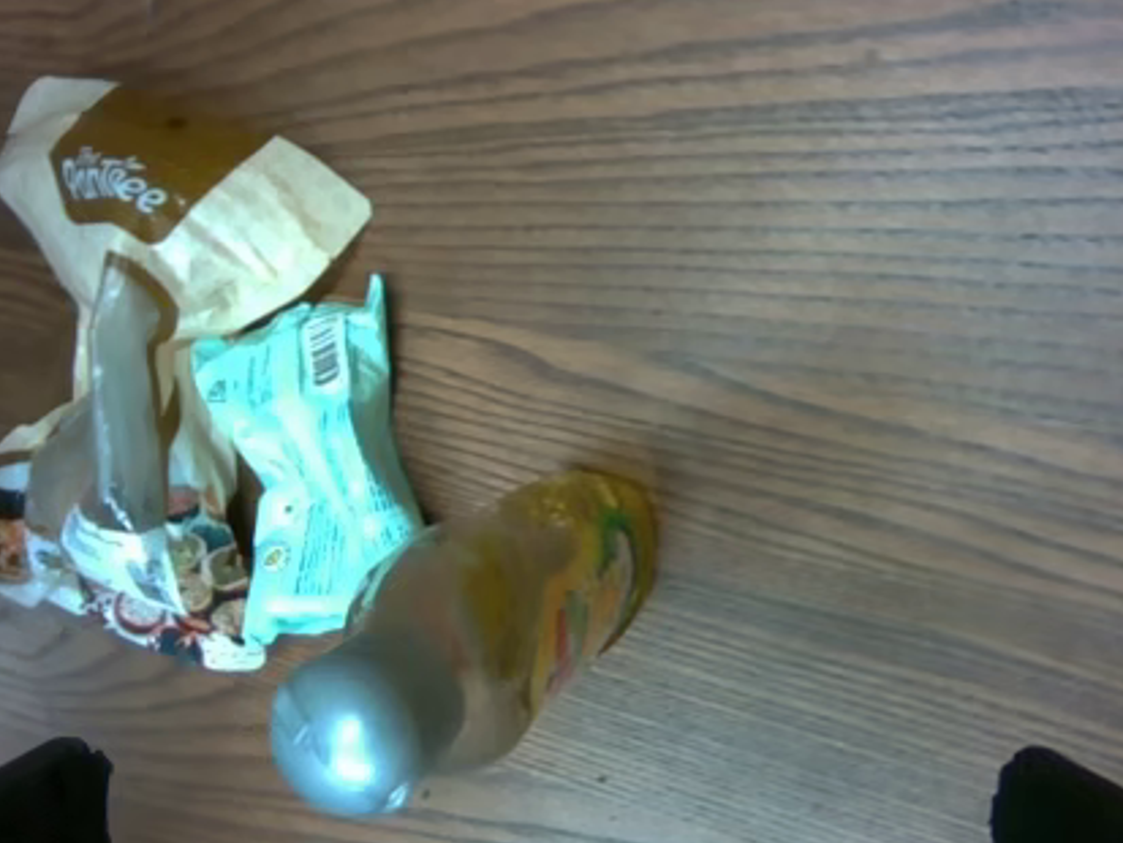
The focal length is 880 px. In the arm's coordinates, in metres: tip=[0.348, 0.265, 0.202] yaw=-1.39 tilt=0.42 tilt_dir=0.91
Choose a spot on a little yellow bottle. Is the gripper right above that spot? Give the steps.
Little yellow bottle: at (488, 610)
Where the gripper would land: (756, 501)
Gap right in the picture ≈ -0.046 m
Gap up in the picture ≈ -0.008 m
Picture right, in the arm's axes = (cos(yaw), sin(yaw)) = (cos(-1.39), sin(-1.39)) = (0.180, -0.984)
Picture up, in the arm's axes = (-sin(yaw), cos(yaw)) = (0.984, 0.180)
Move = gap right × picture right + gap up × picture up = -0.046 × (0.180, -0.984) + (-0.008) × (0.984, 0.180) = (-0.016, 0.044) m
Goal = tip + move = (0.348, 0.265) + (-0.016, 0.044) = (0.332, 0.309) m
Distance to move = √((-0.016)² + 0.044²) = 0.047 m
Lined up (within 0.02 m)? 0.047 ≥ 0.02, so no
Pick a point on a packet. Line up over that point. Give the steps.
Packet: at (191, 221)
Where the gripper would land: (756, 501)
Gap right in the picture ≈ -0.183 m
Gap up in the picture ≈ 0.091 m
Picture right, in the arm's axes = (cos(yaw), sin(yaw)) = (cos(-1.39), sin(-1.39)) = (0.180, -0.984)
Picture up, in the arm's axes = (-sin(yaw), cos(yaw)) = (0.984, 0.180)
Move = gap right × picture right + gap up × picture up = -0.183 × (0.180, -0.984) + 0.091 × (0.984, 0.180) = (0.057, 0.196) m
Goal = tip + move = (0.348, 0.265) + (0.057, 0.196) = (0.405, 0.461) m
Distance to move = √(0.057² + 0.196²) = 0.204 m
Lined up already (within 0.02 m)? 0.204 ≥ 0.02, so no
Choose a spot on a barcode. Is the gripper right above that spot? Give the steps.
Barcode: at (324, 330)
Where the gripper would land: (756, 501)
Gap right in the picture ≈ -0.148 m
Gap up in the picture ≈ 0.057 m
Picture right, in the arm's axes = (cos(yaw), sin(yaw)) = (cos(-1.39), sin(-1.39)) = (0.180, -0.984)
Picture up, in the arm's axes = (-sin(yaw), cos(yaw)) = (0.984, 0.180)
Move = gap right × picture right + gap up × picture up = -0.148 × (0.180, -0.984) + 0.057 × (0.984, 0.180) = (0.029, 0.156) m
Goal = tip + move = (0.348, 0.265) + (0.029, 0.156) = (0.377, 0.421) m
Distance to move = √(0.029² + 0.156²) = 0.159 m
Lined up (within 0.02 m)? 0.159 ≥ 0.02, so no
